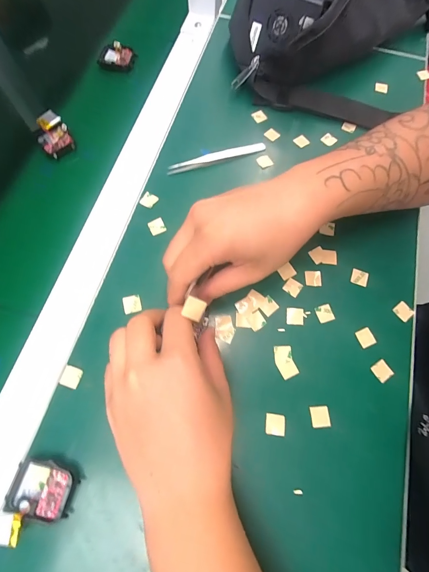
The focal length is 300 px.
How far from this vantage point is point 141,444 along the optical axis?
0.184 m

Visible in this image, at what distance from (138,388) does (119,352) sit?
0.123ft

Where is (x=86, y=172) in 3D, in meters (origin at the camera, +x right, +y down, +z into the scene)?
(-0.156, -0.138, 0.362)

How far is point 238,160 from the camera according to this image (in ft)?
1.114

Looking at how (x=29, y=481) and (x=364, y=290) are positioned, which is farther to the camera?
(x=364, y=290)

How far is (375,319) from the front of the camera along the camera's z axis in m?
0.284

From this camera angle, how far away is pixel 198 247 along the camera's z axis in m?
0.207

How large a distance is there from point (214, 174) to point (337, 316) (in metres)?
0.201

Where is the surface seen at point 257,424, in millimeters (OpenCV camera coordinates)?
(36, 116, 249)

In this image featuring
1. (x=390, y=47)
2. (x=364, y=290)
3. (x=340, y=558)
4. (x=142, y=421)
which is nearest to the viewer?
(x=142, y=421)

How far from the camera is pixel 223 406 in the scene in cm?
20.1

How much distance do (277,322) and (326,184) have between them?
0.126 m

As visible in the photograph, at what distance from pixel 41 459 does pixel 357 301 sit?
0.304 meters

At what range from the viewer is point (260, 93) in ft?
1.192

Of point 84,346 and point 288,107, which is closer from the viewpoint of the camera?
point 84,346

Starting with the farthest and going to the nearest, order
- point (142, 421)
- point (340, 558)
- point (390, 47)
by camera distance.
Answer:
1. point (390, 47)
2. point (340, 558)
3. point (142, 421)

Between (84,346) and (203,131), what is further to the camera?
(203,131)

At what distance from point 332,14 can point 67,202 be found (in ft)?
1.140

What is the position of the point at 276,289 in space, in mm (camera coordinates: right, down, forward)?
(61, 4, 290)

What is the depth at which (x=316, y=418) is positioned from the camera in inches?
9.90

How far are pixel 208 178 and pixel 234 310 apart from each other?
155 mm

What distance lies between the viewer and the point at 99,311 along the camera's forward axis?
10.86 inches

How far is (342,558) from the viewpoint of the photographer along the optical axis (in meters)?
0.222
